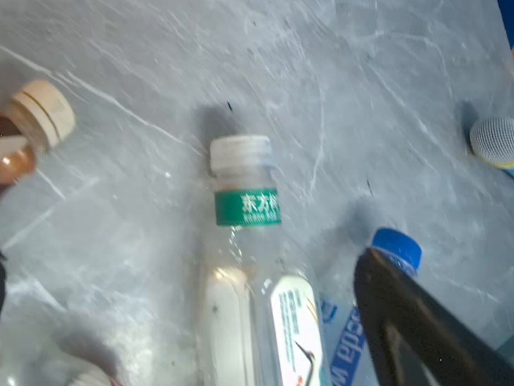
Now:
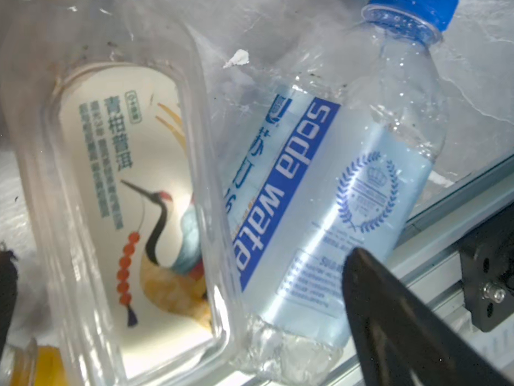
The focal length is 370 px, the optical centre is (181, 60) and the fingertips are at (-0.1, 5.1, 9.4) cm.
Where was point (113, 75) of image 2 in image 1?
[289, 279]
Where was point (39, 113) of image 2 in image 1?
[247, 295]
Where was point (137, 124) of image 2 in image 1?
[300, 308]
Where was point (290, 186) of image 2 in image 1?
[350, 367]
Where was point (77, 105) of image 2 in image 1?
[278, 293]
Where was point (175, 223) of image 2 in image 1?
[316, 373]
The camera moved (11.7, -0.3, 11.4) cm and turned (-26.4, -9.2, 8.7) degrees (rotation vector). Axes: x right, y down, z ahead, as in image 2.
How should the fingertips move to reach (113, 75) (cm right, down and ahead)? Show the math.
Same point in image 1: (289, 279)
Lens distortion: small
Corrected for the turn = (289, 279) rotated by (26.4, 9.2, -8.7) degrees = (356, 73)
Shift in x = 356 - 113 = 243 px
Pixels from centre = 356 - 181 = 175 px
Depth = (focal length · move right - pixels from centre · move ahead) / shift = (370 · 11.7 - 175 · 11.4) / 243 = (4329 - 1995) / 243 = 2334 / 243 = 9.6 cm
Right of the camera = (x - centre x) · depth / focal length = (113 - 181) · 9.6 / 370 = -1.8 cm
Down from the camera = (y - centre y) · depth / focal length = (75 - 60) · 9.6 / 370 = 0.4 cm
Offset = (right, down, depth) - fingertips = (-1.8, 0.4, 9.6) - (-0.1, 5.1, 9.4) = (-1.7, -4.7, 0.2) cm
Would closing now pinch that exact spot? no
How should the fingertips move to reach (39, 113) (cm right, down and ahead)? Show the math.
Same point in image 1: (247, 295)
Lens distortion: small
Corrected for the turn = (247, 295) rotated by (26.4, 9.2, -8.7) degrees = (316, 90)
Shift in x = 316 - 39 = 277 px
Pixels from centre = 316 - 181 = 135 px
Depth = (focal length · move right - pixels from centre · move ahead) / shift = (370 · 11.7 - 135 · 11.4) / 277 = (4329 - 1539) / 277 = 2790 / 277 = 10.1 cm
Right of the camera = (x - centre x) · depth / focal length = (39 - 181) · 10.1 / 370 = -3.9 cm
Down from the camera = (y - centre y) · depth / focal length = (113 - 60) · 10.1 / 370 = 1.4 cm
Offset = (right, down, depth) - fingertips = (-3.9, 1.4, 10.1) - (-0.1, 5.1, 9.4) = (-3.8, -3.7, 0.7) cm
Would closing now pinch that exact spot? no
